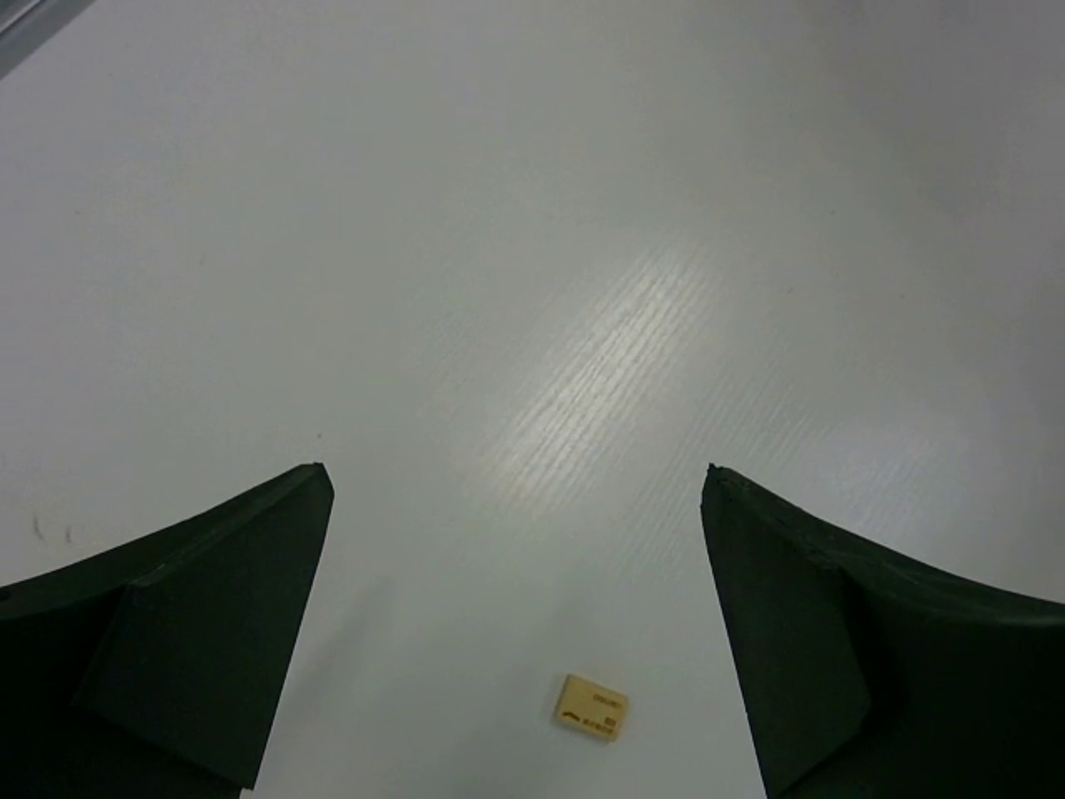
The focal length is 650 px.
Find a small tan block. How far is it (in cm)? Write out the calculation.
Location: (589, 708)
Edges: (559, 696), (623, 721)
Apparent span = sqrt((623 - 559)^2 + (721 - 696)^2) = 69 px
True span ≈ 3.4 cm
Distance from the camera = focal length * true span / apparent span = 650 * 3.4 / 69 = 32.0 cm
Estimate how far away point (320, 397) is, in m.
0.36
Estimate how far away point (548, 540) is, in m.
0.35
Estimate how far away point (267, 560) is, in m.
0.12
